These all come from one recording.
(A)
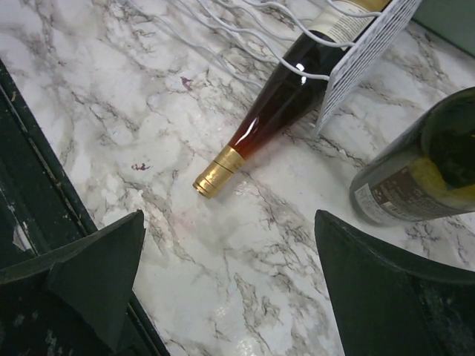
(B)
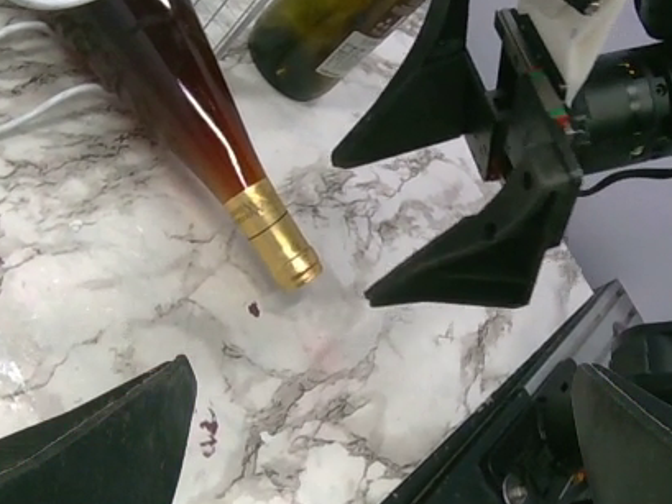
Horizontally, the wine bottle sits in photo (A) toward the right.
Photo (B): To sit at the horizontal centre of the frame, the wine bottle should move right.
